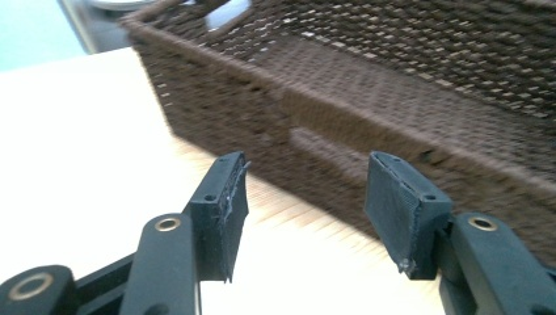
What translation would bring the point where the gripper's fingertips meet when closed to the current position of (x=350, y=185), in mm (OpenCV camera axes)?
(45, 14, 100)

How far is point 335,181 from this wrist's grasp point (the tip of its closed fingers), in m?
0.112

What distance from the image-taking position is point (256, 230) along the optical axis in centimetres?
23.8

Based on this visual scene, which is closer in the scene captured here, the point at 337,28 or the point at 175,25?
the point at 175,25

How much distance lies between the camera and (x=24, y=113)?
0.315m

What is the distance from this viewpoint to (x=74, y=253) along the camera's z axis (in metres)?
0.218

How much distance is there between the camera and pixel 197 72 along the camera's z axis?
0.722ft

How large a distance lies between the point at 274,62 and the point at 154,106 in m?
0.163

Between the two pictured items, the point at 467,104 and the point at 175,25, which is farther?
the point at 467,104

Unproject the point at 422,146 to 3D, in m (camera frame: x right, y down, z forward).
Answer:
(0.082, -0.006, 0.162)

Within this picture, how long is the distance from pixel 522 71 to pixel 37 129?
0.533 meters

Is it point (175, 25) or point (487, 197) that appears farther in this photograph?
point (175, 25)

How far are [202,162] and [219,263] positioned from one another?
215 millimetres

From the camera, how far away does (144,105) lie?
331mm

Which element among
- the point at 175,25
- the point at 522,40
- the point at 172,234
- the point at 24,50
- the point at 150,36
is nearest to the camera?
the point at 172,234

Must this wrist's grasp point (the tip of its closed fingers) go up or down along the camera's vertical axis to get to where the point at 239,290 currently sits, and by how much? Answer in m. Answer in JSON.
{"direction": "down", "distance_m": 0.090}

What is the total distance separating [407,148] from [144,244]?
15.2cm

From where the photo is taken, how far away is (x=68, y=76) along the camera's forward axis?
360 millimetres

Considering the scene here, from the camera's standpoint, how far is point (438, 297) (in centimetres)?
20.9

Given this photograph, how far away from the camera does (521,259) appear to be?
0.055 metres

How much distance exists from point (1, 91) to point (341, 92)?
1.337ft

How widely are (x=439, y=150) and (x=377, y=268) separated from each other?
0.364 feet

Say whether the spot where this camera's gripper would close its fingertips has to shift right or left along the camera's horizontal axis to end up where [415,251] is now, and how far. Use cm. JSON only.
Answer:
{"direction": "right", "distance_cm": 2.6}

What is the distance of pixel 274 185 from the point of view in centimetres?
26.5

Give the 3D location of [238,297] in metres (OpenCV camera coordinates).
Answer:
(-0.029, 0.100, 0.204)

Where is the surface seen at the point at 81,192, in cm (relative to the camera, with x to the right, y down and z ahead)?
(-17.7, 3.1, 25.4)

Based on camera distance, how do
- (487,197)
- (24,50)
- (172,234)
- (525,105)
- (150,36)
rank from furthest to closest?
(24,50) → (525,105) → (150,36) → (487,197) → (172,234)
